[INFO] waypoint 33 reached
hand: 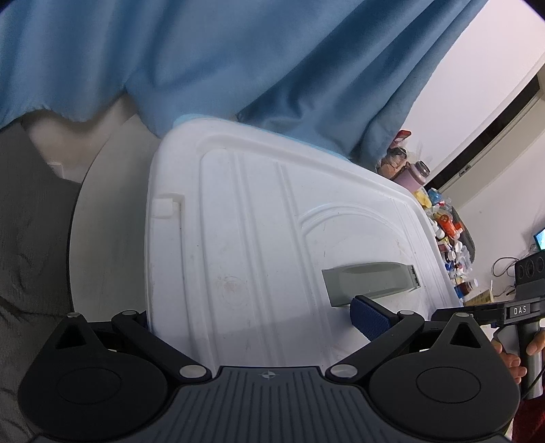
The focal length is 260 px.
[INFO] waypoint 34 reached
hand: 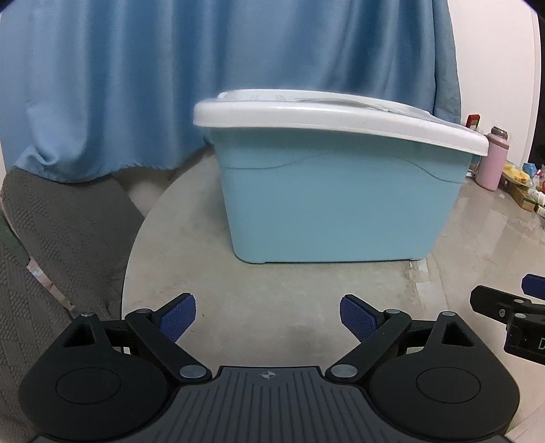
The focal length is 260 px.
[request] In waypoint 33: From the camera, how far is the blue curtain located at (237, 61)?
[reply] 0.468 meters
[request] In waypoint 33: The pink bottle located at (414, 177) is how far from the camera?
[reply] 0.754 meters
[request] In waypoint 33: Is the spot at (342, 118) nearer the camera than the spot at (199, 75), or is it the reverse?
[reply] the spot at (199, 75)
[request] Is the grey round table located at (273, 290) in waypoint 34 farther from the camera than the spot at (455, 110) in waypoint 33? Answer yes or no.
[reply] no
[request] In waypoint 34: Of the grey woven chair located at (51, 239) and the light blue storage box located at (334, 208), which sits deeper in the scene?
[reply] the grey woven chair
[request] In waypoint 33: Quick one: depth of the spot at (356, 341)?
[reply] 0.136 meters
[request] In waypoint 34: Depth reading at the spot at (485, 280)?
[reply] 0.290 meters
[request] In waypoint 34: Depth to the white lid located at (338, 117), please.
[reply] 0.185 meters
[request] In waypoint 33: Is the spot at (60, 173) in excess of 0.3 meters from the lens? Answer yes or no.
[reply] yes
